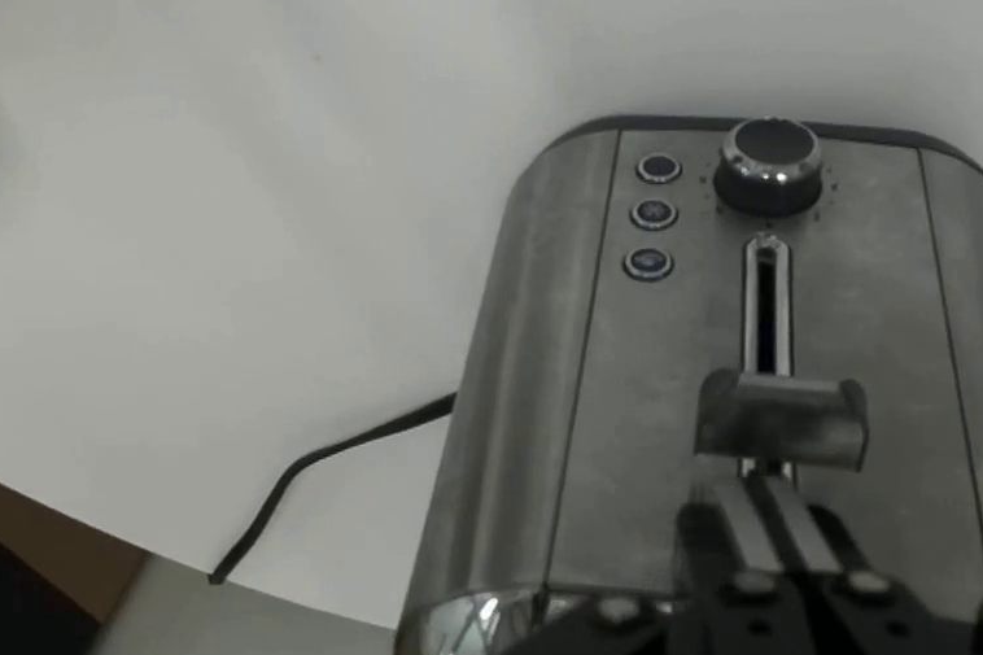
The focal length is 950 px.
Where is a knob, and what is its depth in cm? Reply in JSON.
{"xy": [765, 180], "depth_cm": 24.1}
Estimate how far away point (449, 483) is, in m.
0.225
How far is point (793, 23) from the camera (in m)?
0.259
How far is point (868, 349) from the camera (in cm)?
21.8
